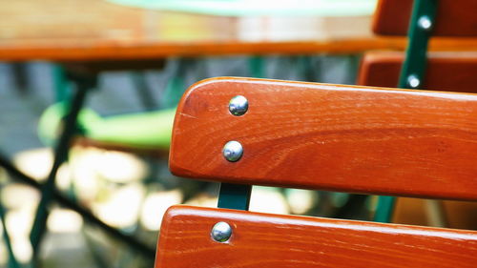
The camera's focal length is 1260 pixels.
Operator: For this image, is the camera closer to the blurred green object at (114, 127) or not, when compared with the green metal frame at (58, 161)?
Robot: no
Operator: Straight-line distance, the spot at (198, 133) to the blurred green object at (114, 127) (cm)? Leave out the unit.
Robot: 177
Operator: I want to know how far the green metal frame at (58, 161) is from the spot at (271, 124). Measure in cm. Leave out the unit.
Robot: 134
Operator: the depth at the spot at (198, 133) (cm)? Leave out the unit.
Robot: 190
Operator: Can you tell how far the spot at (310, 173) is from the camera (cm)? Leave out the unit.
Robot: 190
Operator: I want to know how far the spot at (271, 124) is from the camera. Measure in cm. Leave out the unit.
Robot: 190
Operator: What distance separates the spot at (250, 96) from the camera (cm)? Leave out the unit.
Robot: 190
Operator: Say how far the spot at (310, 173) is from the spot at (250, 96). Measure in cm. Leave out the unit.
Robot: 15
